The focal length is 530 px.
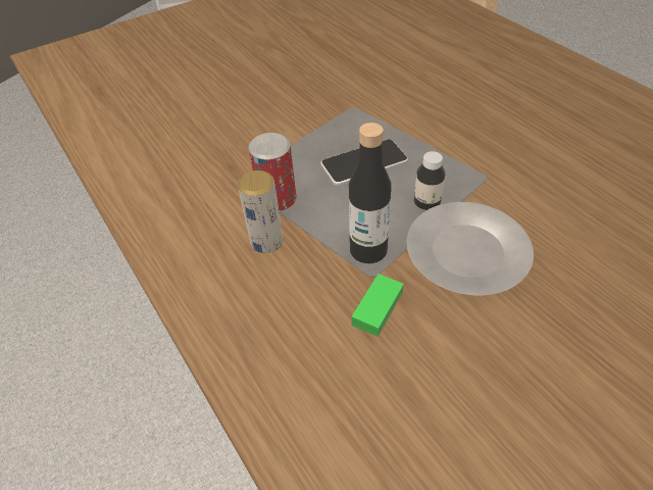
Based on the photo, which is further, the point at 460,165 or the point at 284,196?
the point at 460,165

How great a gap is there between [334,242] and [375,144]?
0.23m

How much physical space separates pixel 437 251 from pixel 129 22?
1.08 metres

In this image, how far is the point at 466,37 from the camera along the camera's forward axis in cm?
129.3

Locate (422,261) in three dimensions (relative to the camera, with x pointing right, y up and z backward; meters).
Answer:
(0.147, -0.026, -0.813)

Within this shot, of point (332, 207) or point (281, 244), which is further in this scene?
point (332, 207)

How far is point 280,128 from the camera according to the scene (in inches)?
42.49

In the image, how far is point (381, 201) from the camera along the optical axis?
0.74 m

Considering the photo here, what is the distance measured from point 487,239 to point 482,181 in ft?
0.47

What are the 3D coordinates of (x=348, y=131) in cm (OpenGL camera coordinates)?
(4.4, 22.6, -106.0)

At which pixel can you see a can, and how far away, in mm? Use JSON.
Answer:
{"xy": [277, 163], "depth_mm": 837}

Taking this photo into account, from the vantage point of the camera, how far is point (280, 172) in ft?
2.79

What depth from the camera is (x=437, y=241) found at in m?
0.85

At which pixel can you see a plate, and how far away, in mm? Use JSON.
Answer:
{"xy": [469, 248], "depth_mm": 838}

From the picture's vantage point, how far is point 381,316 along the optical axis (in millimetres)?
741

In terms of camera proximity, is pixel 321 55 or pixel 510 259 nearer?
pixel 510 259

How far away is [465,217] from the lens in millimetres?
876

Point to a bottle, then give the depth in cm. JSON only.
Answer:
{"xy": [369, 199], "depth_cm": 73.0}

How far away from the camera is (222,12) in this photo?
1.43m

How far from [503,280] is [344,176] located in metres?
0.34
